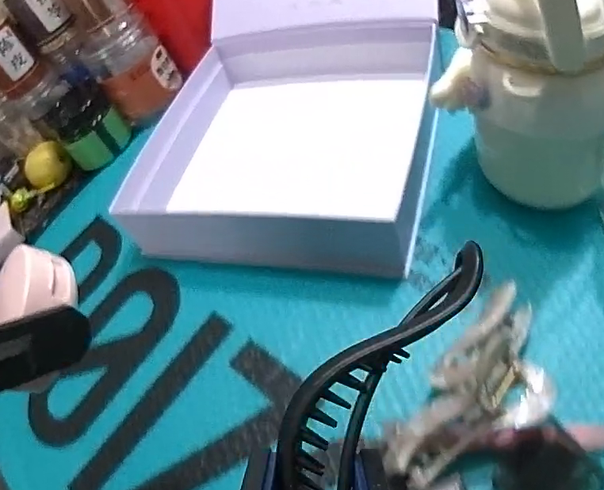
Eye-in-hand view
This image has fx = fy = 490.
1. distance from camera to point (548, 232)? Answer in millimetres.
304
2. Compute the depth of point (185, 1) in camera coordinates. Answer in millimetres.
461
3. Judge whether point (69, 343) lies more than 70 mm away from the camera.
yes
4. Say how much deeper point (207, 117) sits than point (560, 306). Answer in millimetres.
195
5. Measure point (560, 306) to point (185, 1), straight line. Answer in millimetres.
450
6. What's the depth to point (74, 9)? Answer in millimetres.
429
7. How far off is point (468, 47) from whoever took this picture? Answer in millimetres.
247
